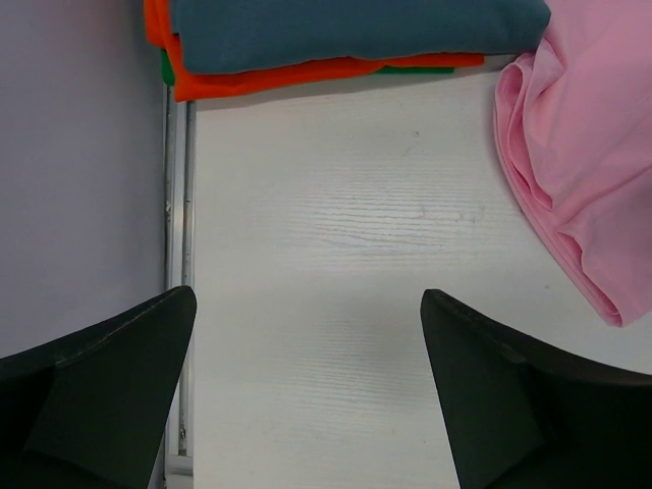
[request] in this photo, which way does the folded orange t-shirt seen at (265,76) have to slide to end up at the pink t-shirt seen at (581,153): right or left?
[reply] Right.
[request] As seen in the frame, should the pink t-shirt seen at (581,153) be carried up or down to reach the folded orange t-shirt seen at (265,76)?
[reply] Up.
